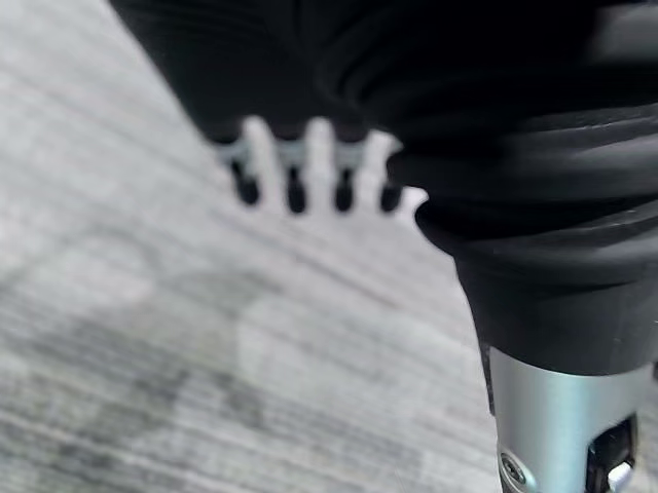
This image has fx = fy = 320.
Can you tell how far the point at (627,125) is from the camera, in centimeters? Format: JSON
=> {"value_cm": 5.6}
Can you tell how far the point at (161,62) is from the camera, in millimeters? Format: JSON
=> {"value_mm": 81}
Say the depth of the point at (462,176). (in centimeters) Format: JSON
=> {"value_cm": 6.7}
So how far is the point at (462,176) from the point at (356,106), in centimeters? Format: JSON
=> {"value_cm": 3.0}
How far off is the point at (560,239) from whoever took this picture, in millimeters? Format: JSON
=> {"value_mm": 67}
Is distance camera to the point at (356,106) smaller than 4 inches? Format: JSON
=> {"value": true}
